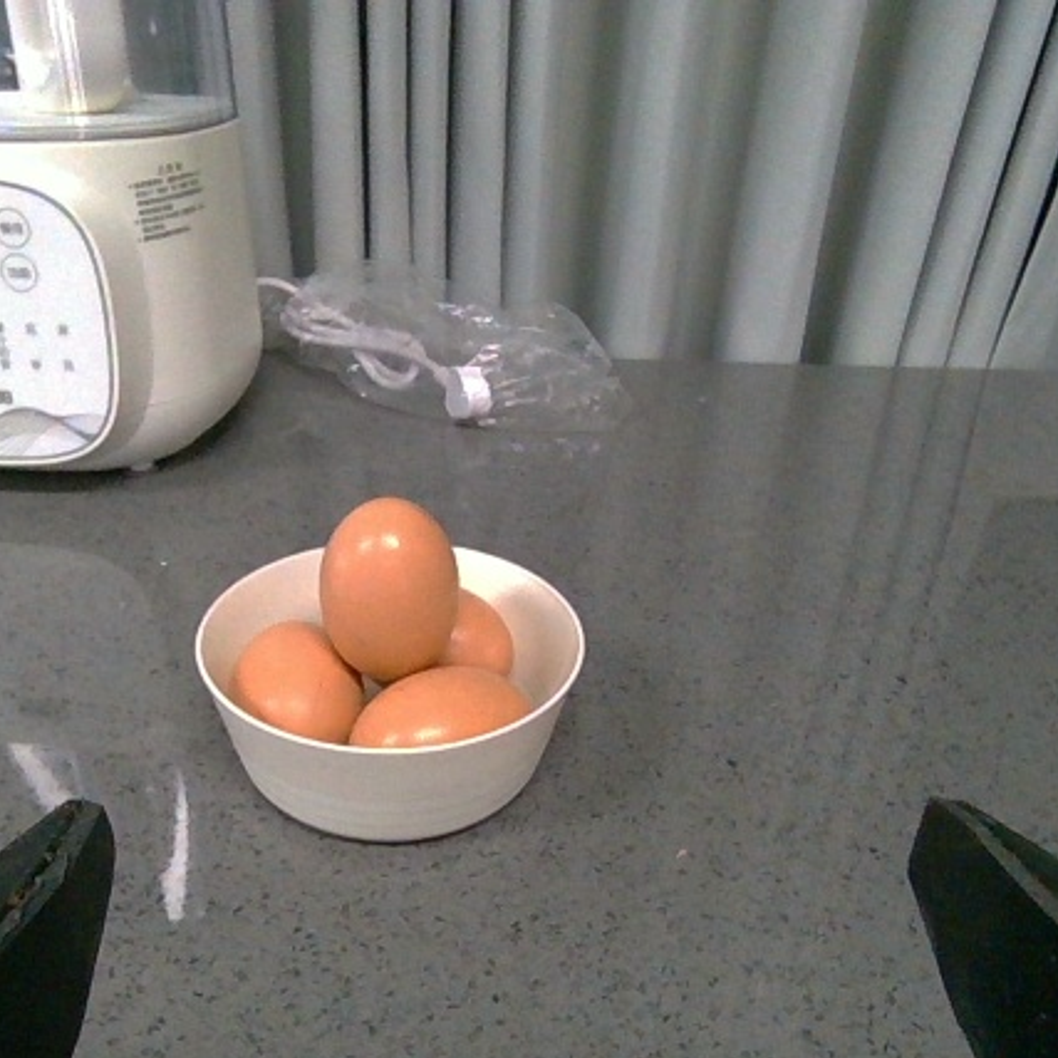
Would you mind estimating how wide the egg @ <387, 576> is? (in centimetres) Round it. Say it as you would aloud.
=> Four centimetres.
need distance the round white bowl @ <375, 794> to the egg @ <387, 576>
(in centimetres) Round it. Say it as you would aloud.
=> Six centimetres.
